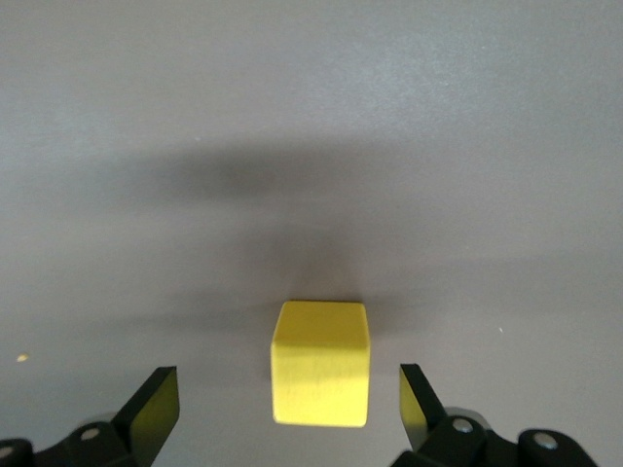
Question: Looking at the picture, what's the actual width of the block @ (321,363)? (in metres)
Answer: Around 0.050 metres.

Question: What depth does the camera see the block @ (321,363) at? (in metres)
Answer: Around 0.190 metres.

